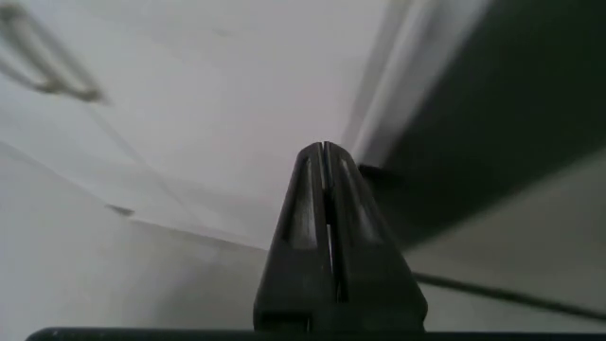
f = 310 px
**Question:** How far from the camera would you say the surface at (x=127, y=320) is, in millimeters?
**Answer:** 773 millimeters

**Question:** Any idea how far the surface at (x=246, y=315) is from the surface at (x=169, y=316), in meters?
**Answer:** 0.195 meters

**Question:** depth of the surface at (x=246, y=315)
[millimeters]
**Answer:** 784 millimeters

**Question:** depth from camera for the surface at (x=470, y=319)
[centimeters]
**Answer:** 78.3 centimeters

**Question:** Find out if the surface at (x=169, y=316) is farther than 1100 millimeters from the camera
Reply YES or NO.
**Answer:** NO

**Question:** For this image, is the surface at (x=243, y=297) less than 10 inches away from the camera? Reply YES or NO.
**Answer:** NO

